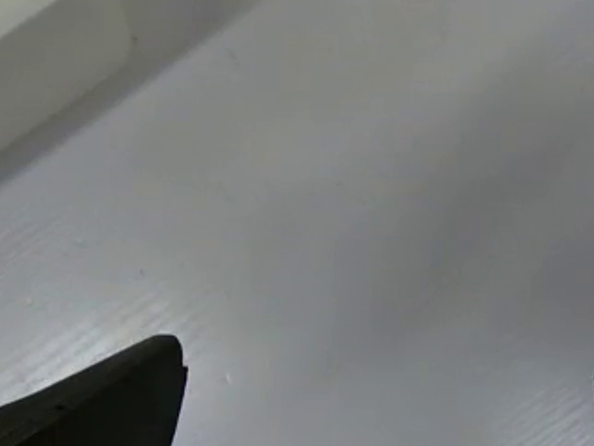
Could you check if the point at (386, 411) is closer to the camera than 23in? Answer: yes
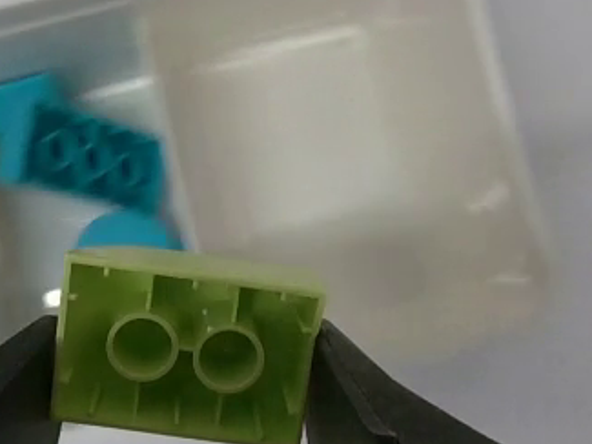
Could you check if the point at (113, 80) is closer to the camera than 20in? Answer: yes
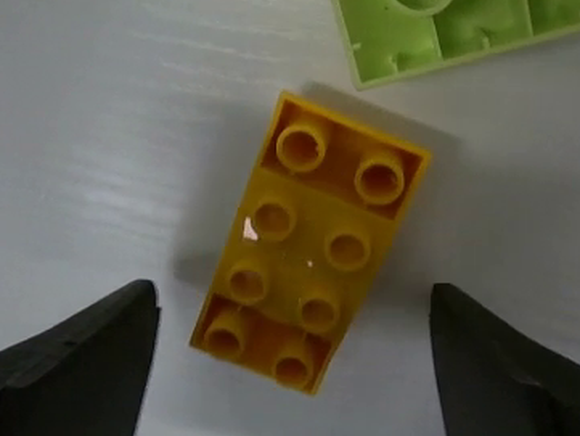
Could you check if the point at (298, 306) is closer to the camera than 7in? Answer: yes
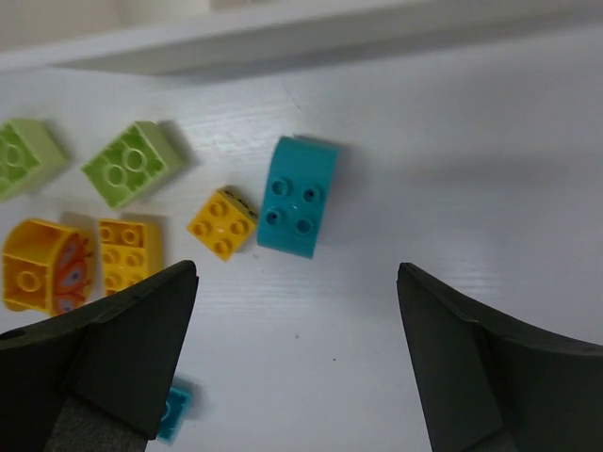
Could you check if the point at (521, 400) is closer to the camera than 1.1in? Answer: no
